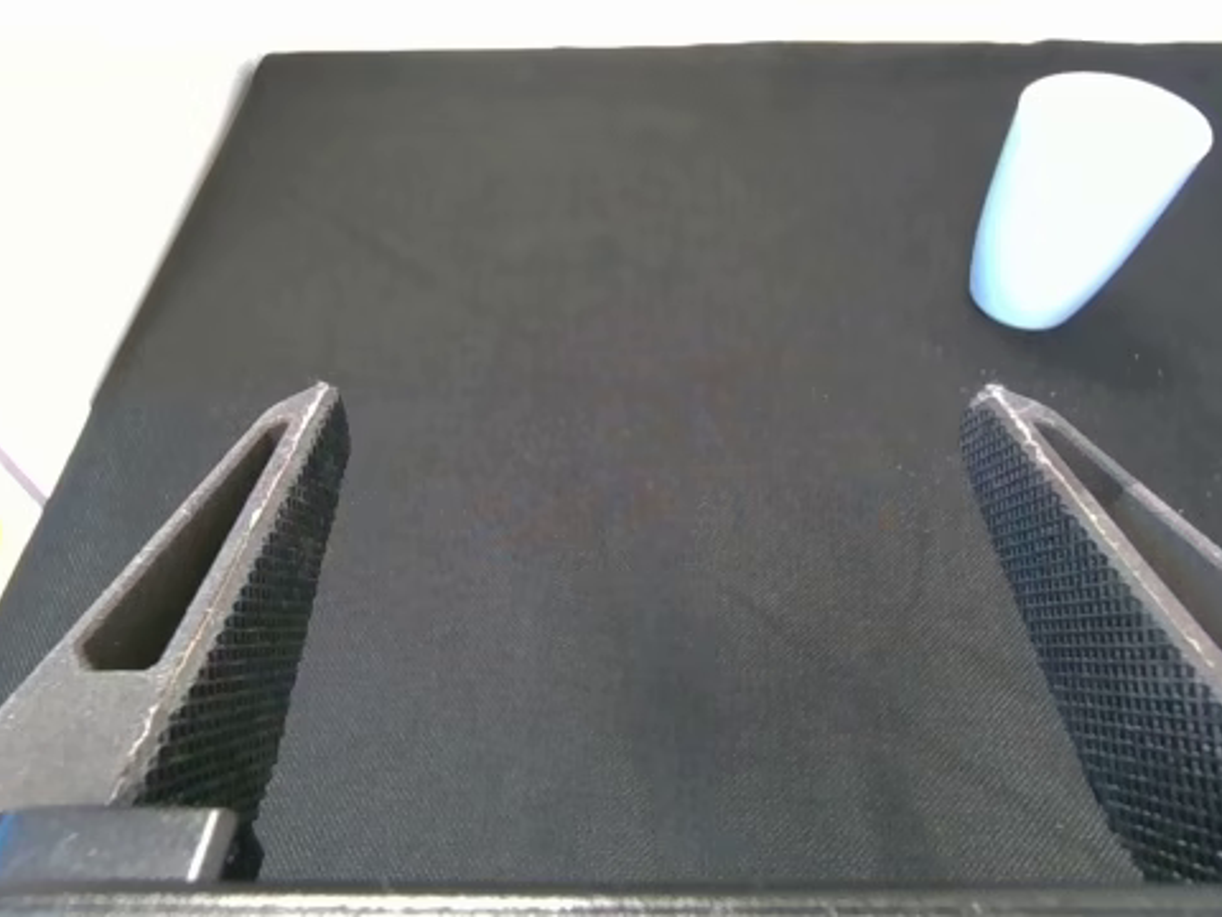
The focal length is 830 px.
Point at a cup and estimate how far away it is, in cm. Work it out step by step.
Location: (1129, 131)
Endpoints: (1005, 146), (1135, 244)
Apparent size = sqrt((1135 - 1005)^2 + (244 - 146)^2) = 163 px
True size ≈ 7.2 cm
Distance = focal length * true size / apparent size = 830 * 7.2 / 163 = 36.7 cm
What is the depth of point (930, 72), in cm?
58.2
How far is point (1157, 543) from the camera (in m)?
0.090
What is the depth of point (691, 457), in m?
0.371
